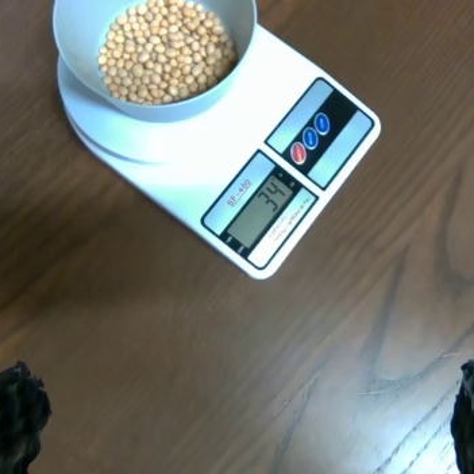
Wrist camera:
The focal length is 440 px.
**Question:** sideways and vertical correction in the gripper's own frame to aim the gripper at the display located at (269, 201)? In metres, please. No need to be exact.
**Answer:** You'd move 0.01 metres to the right and 0.04 metres down.

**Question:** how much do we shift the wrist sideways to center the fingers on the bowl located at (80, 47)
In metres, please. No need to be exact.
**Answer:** 0.11 metres to the left, more or less.

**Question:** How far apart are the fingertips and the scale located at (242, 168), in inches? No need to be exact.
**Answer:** roughly 9 inches

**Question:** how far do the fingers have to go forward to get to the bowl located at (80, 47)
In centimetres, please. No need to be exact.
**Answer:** Something like 23 centimetres.

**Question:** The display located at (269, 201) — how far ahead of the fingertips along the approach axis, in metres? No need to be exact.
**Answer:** It's 0.22 metres.

